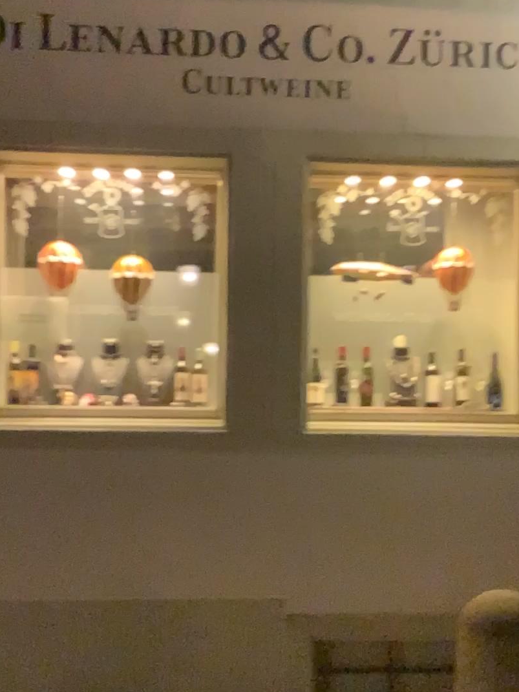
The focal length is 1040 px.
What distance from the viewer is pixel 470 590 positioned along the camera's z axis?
15.2ft

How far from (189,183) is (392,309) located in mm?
1110

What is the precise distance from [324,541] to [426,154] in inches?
71.4

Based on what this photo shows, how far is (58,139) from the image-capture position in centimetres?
467

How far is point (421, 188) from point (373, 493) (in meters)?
1.41

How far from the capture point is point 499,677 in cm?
377

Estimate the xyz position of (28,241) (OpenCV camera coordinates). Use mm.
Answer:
(-1075, -488, 4863)

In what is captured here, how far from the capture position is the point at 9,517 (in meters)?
4.54

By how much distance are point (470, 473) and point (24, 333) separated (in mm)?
2158

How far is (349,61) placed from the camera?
15.5 ft

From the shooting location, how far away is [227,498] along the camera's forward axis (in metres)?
4.60

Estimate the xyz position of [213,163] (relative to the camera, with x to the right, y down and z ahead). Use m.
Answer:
(-0.21, -0.83, 4.74)

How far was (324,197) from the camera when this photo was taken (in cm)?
470

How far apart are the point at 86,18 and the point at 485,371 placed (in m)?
2.43

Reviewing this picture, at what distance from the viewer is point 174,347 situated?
4.87 metres

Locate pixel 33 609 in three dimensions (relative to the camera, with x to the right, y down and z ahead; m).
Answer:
(-0.98, 1.14, 4.51)

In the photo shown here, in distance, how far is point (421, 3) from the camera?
4.79 meters
